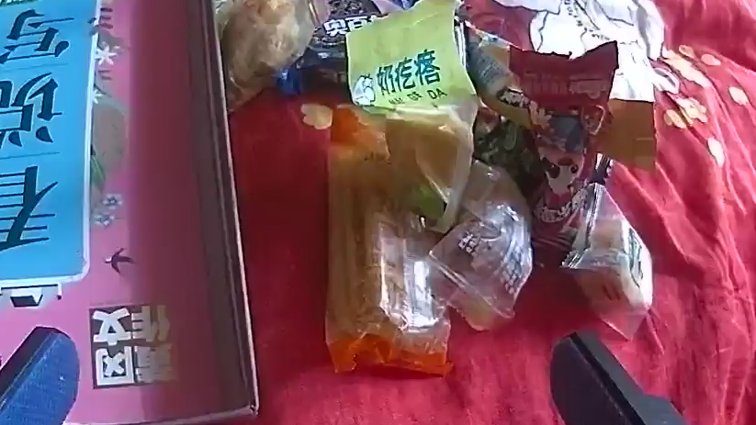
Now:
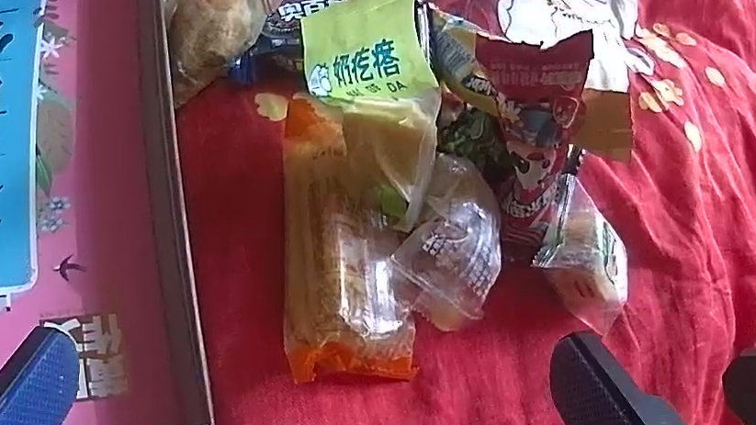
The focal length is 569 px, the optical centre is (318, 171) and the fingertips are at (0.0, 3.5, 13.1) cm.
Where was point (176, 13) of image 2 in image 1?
[229, 25]
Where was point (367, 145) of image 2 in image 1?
[409, 150]
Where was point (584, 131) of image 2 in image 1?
[610, 138]
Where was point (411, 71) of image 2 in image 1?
[450, 79]
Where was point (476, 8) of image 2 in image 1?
[509, 28]
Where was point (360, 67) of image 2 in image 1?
[403, 76]
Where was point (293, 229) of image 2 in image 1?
[336, 229]
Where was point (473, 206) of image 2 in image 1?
[506, 208]
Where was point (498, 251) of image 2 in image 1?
[529, 253]
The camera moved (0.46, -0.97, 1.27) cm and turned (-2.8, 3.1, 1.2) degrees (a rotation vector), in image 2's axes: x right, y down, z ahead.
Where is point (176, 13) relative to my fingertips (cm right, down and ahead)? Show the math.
Match in image 1: (229, 25)
Lens distortion: too large to triangulate
Estimated depth ≈ 22.2 cm
Right of the camera ≈ -5.8 cm
Down from the camera ≈ -6.5 cm
From the fingertips = (right, down, depth) − fingertips = (-5.8, -6.5, 22.2) − (0.0, 3.5, 13.1) = (-5.8, -10.0, 9.1) cm
Is that point where the fingertips would close? no
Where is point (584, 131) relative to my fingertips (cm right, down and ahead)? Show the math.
Match in image 1: (610, 138)
Lens distortion: large, but it mostly cancels out here
Corrected for the turn = (610, 138) rotated by (2.8, -3.1, -1.2) degrees = (572, 106)
Shift in y = 106 − 131 = -25 px
Pixels from centre = 106 − 171 = -65 px
Depth = (focal length × move down − pixels from centre × move ahead) / shift = (569 × (-0.97) − (-65) × 1.27) / (-25) = (-551.93 − (-82.55)) / (-25) = -469.38 / (-25) = 18.8 cm
Right of the camera ≈ 9.6 cm
Down from the camera ≈ -1.4 cm
From the fingertips = (right, down, depth) − fingertips = (9.6, -1.4, 18.8) − (0.0, 3.5, 13.1) = (9.6, -4.9, 5.7) cm
Is that point where the fingertips would close? no
